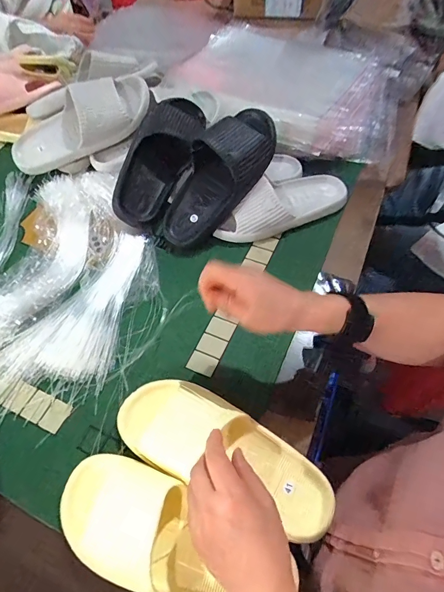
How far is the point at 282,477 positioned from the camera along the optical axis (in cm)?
41.9

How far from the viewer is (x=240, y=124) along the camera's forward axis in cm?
60.3

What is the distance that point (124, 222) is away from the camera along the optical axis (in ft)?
2.054

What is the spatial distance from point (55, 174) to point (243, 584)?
0.741 m

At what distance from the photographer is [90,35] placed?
3.441ft

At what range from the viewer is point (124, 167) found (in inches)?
24.84

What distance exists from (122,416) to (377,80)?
2.890 ft

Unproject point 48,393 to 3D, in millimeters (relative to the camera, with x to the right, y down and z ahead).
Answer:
(-238, 134, 497)

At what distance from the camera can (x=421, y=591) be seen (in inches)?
9.97

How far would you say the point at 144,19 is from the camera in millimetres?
1141

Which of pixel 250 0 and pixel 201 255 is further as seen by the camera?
pixel 250 0

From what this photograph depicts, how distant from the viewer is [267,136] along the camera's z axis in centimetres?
61.7

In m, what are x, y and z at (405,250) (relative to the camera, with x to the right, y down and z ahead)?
(0.379, -0.094, 0.752)

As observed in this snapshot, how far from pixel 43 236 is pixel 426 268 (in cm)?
72.4

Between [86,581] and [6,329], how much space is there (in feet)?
1.111

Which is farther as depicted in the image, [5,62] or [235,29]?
[235,29]

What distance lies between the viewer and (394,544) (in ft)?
0.983

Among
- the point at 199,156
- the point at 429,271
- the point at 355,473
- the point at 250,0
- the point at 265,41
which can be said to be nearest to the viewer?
the point at 355,473

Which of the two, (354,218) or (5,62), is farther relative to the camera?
(5,62)

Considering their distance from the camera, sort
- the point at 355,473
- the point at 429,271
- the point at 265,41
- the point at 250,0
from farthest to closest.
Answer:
the point at 250,0
the point at 265,41
the point at 429,271
the point at 355,473

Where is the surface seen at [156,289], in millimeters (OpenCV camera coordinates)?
(-103, -11, 573)

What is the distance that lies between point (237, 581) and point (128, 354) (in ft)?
0.994

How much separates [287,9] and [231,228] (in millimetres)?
879
